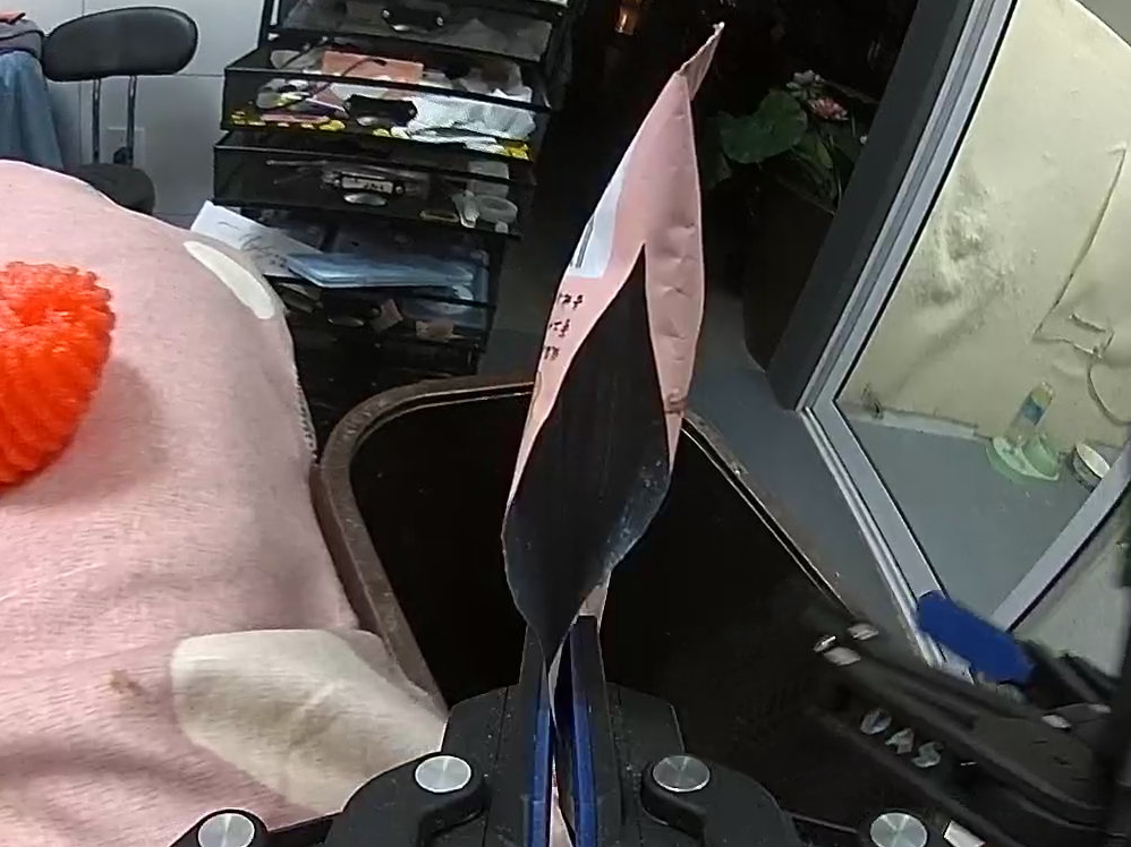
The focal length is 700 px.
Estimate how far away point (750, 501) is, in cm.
35.1
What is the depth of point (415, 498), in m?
0.364
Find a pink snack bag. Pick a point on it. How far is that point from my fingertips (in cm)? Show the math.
Where the fingertips would meet: at (562, 643), depth ≈ 13.1 cm
Pink snack bag: at (602, 430), depth ≈ 9.9 cm
Forward = object depth − fingertip depth = 9.9 − 13.1 = -3.2 cm
Right of the fingertips ≈ 0.6 cm
Down from the fingertips ≈ -3.9 cm
Distance = √(forward² + right² + down²) = √((-3.2)² + 0.6² + (-3.9)²) = 5.1 cm
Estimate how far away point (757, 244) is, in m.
2.123
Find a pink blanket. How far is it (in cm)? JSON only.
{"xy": [23, 762], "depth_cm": 9.9}
